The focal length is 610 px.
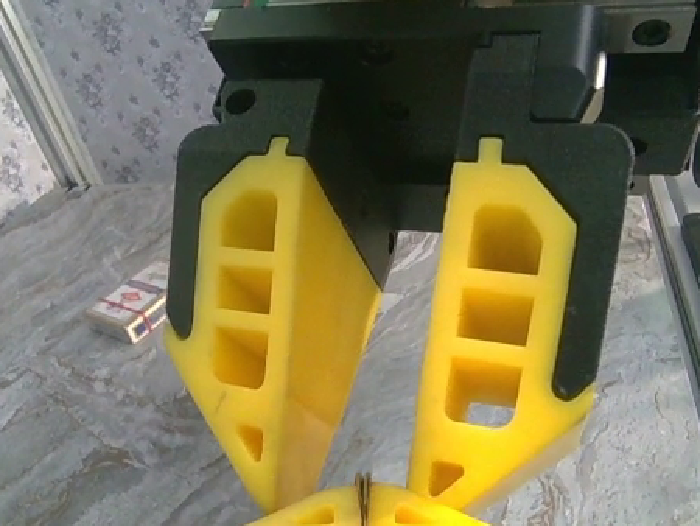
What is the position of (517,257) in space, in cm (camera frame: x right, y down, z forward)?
(2.8, -0.1, 10.3)

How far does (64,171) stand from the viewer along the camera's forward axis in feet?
2.82

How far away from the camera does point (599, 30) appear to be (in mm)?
99

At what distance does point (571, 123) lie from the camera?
0.09 meters

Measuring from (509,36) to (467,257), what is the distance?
3.7cm

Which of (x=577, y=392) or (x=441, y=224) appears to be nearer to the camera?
(x=577, y=392)

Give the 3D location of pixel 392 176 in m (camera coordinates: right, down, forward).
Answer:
(0.010, -0.020, 0.144)

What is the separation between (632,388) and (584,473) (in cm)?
7.1

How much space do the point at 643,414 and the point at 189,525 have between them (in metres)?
0.26

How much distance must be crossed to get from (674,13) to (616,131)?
0.094 ft

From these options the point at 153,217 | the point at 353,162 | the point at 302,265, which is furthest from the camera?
the point at 153,217

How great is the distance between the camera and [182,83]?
2.499 ft

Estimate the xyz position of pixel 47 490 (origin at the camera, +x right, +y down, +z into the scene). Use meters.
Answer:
(-0.190, 0.143, 0.373)

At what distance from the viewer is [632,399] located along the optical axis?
0.35 meters

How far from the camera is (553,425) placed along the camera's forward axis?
0.288 ft

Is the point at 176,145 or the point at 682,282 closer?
the point at 682,282

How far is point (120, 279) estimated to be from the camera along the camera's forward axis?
1.884 feet

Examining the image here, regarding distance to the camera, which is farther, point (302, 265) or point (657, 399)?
point (657, 399)

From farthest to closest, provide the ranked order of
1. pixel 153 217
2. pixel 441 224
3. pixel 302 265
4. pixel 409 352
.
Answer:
pixel 153 217 > pixel 409 352 > pixel 441 224 > pixel 302 265

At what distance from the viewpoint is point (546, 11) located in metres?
0.10

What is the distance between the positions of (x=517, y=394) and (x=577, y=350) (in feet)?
0.05

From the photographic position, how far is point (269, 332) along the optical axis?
0.10 m

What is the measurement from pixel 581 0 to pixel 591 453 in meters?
0.28
